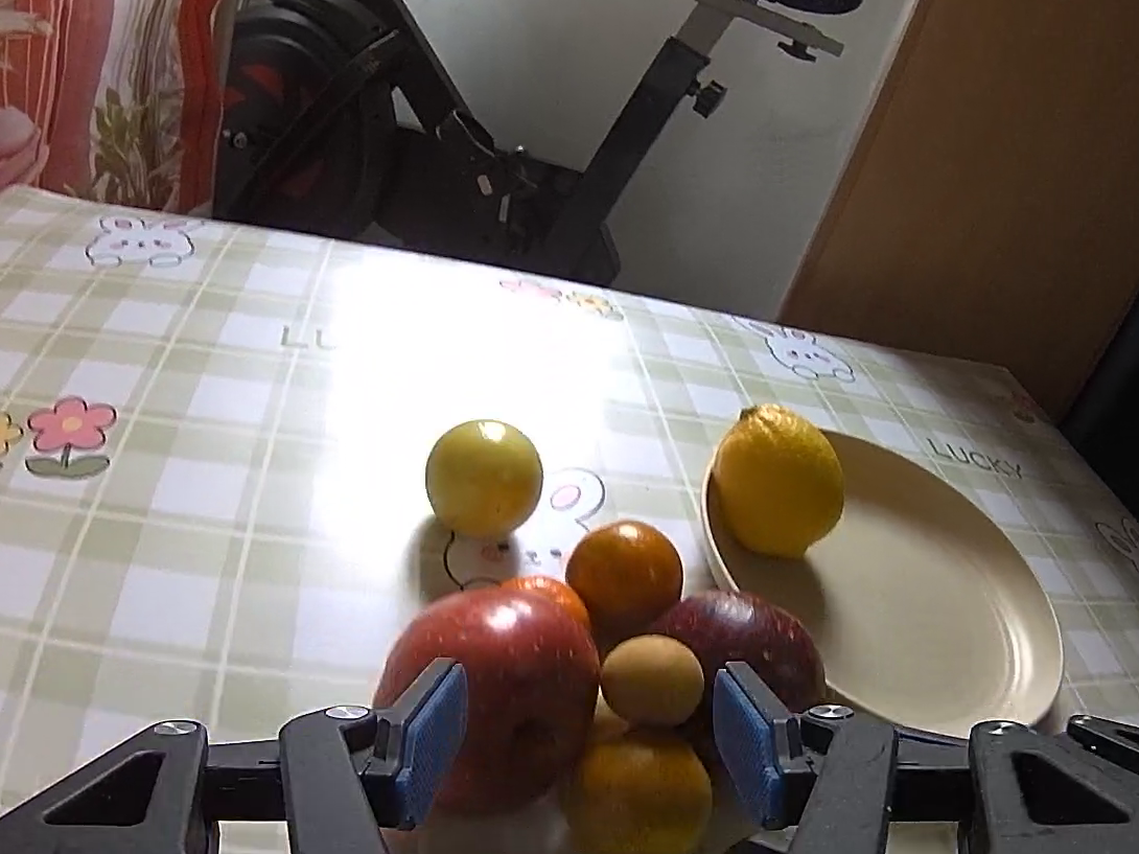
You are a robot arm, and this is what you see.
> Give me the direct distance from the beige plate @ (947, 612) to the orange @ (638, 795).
~22.1 centimeters
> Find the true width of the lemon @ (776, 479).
~6.2 centimeters
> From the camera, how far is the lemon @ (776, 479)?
~32.2 centimeters
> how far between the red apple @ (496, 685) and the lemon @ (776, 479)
~17.5 centimeters
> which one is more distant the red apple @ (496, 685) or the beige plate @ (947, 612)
the beige plate
